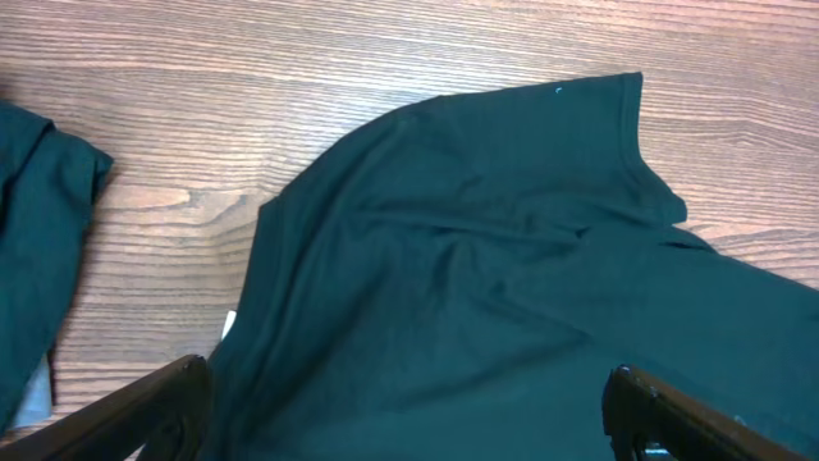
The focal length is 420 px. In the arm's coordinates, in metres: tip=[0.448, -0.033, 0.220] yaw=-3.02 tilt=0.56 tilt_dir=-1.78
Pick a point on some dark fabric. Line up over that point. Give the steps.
Dark fabric: at (53, 165)
Going straight down, the gripper lands at: (349, 296)
Offset right in the image ≈ -0.171 m
Offset up in the image ≈ 0.079 m
Image right, in the arm's axes = (cos(yaw), sin(yaw)) = (cos(-3.02), sin(-3.02)) = (-0.993, -0.121)
Image up, in the arm's axes = (-sin(yaw), cos(yaw)) = (0.121, -0.993)
Move = offset right · image right + offset up · image up = -0.171 · (-0.993, -0.121) + 0.079 · (0.121, -0.993) = (0.179, -0.058) m
New position = tip + move = (0.448, -0.033) + (0.179, -0.058) = (0.627, -0.091) m
Distance to move = √(0.179² + (-0.058)²) = 0.188 m
Already lined up (within 0.02 m)? 0.188 ≥ 0.02, so no
